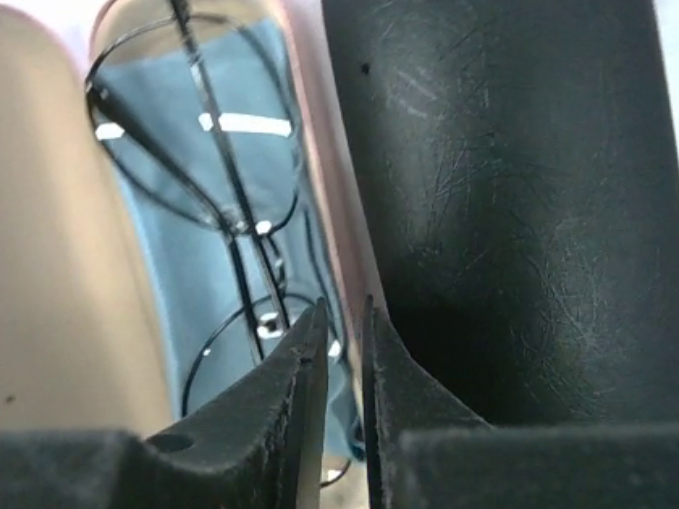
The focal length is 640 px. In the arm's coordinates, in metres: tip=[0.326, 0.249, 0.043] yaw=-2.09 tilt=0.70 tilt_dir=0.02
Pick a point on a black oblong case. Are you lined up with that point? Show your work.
Black oblong case: at (490, 21)
Where the gripper would land, going straight down: (388, 286)
Offset right in the picture ≈ 0.034 m
Offset up in the picture ≈ 0.065 m
Picture right, in the arm's axes = (cos(yaw), sin(yaw)) = (cos(-2.09), sin(-2.09)) = (-0.496, -0.868)
Picture up, in the arm's axes = (-sin(yaw), cos(yaw)) = (0.868, -0.496)
Move = offset right × picture right + offset up × picture up = 0.034 × (-0.496, -0.868) + 0.065 × (0.868, -0.496) = (0.040, -0.062) m
Goal = tip + move = (0.326, 0.249) + (0.040, -0.062) = (0.366, 0.187) m
Distance to move = √(0.040² + (-0.062)²) = 0.074 m
Lined up (within 0.02 m)? 0.074 ≥ 0.02, so no
